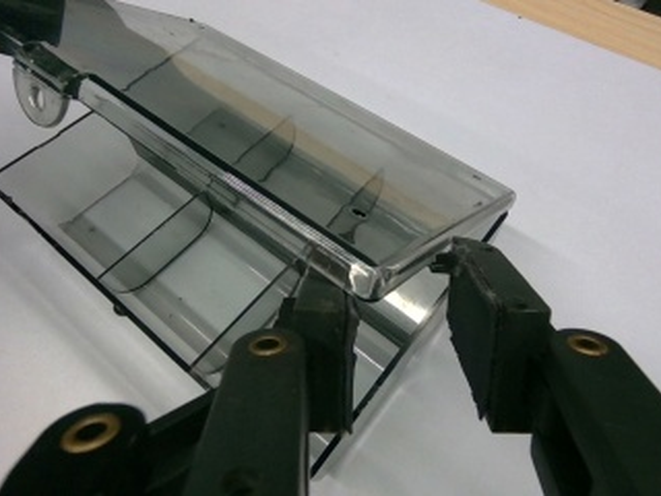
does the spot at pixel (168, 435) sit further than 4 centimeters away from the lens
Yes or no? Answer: Yes.
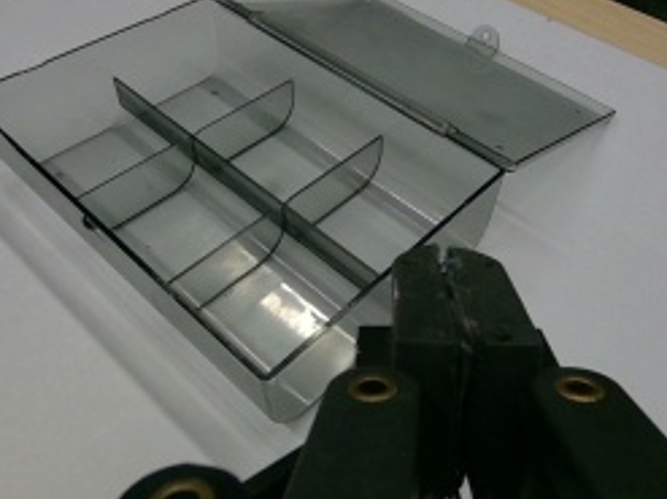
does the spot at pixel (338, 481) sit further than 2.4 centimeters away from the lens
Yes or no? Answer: Yes.
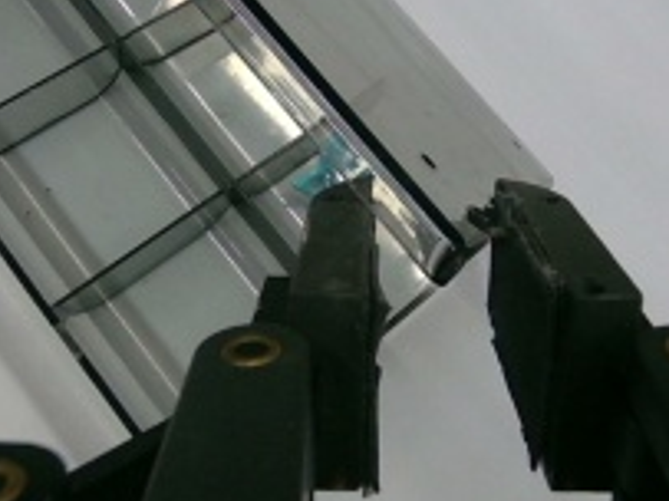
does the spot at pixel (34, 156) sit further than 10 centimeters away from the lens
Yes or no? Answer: Yes.
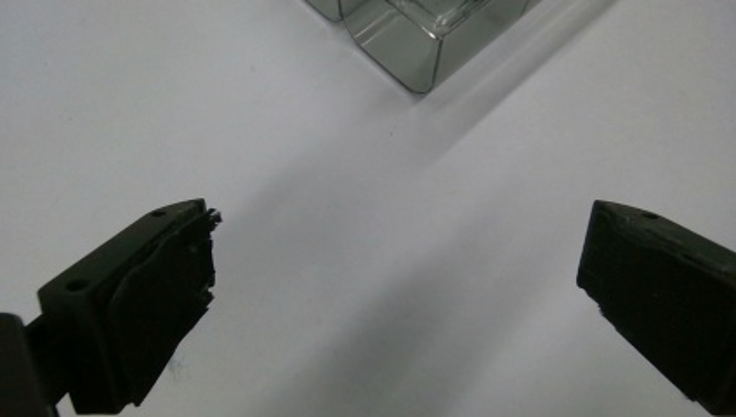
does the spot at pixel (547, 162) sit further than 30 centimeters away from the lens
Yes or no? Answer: No.
